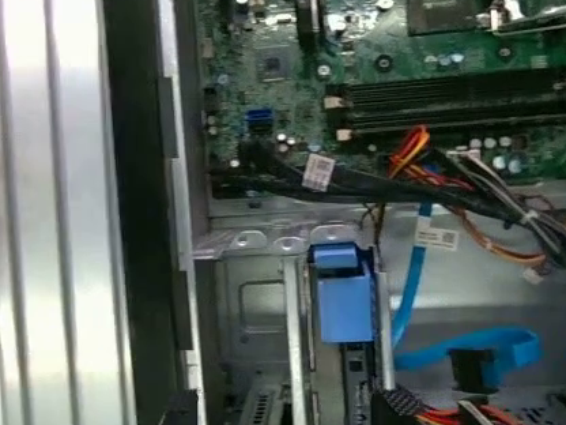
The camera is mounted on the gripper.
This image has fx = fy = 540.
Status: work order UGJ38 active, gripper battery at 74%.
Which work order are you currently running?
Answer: The active work order is UGJ38.
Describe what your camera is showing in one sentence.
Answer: The view looks into an open computer case with a green circuit board at the top, bundles of cables across the middle, and blue plastic parts in the metal bay below.
Estimate, in the real 3D scene, the distance from the point at column 346, row 307 to the point at column 12, row 75. (Unit: inches) Roughly is fine. Digits only.
Answer: 12
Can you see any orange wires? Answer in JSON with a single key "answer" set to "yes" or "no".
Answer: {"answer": "yes"}
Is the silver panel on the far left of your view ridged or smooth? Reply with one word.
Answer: Ridged
